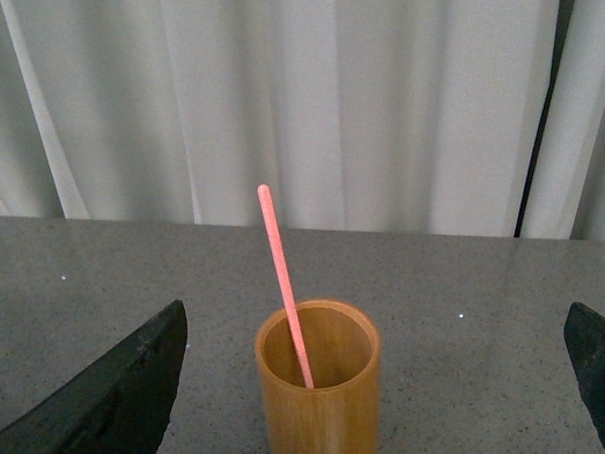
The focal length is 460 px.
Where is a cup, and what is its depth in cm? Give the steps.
Pixel: (322, 427)
Edges: (263, 390), (378, 390)
Apparent size = 378 − 263 = 115 px
Physical size ≈ 7.0 cm
Depth = focal length × physical size / apparent size = 460 × 7.0 / 115 = 28.0 cm
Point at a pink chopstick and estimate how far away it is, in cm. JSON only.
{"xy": [265, 196], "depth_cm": 30.5}
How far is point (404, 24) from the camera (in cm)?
52.3
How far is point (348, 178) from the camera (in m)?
0.599
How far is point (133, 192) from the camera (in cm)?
66.9
